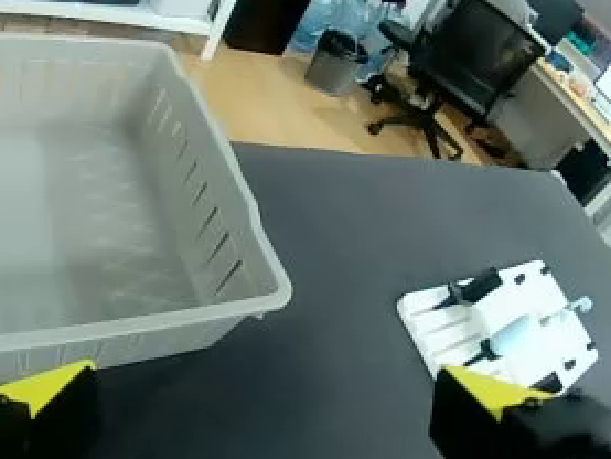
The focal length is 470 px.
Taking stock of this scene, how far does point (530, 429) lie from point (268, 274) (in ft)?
0.611

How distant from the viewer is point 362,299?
14.67 inches

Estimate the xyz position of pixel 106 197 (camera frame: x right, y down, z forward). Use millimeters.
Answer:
(-146, -23, 320)

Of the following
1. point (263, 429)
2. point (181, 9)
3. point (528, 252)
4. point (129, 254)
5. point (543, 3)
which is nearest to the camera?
point (263, 429)

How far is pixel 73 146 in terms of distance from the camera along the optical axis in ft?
1.088

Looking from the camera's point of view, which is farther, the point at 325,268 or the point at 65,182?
the point at 325,268

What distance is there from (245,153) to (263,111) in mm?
1501

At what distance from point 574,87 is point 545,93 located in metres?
0.349

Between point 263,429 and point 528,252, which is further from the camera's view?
point 528,252

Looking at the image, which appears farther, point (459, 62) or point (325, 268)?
point (459, 62)

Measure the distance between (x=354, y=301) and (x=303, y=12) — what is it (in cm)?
205.1

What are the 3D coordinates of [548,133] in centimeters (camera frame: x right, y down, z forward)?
(148.9, -55.5, 251.2)

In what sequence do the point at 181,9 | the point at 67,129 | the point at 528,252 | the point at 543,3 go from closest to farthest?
1. the point at 67,129
2. the point at 528,252
3. the point at 181,9
4. the point at 543,3

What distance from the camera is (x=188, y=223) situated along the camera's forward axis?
12.14 inches

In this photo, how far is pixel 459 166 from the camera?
63.7cm

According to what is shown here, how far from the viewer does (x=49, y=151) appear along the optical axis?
317 millimetres

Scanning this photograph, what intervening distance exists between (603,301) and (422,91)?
2028 mm

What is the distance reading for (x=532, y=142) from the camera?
2603mm

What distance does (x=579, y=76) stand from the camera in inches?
88.18

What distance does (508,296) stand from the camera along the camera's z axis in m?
0.476

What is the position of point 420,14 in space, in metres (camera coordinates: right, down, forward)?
(0.753, -1.346, 2.661)

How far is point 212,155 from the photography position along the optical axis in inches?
11.32

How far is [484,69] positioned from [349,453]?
1.884 meters
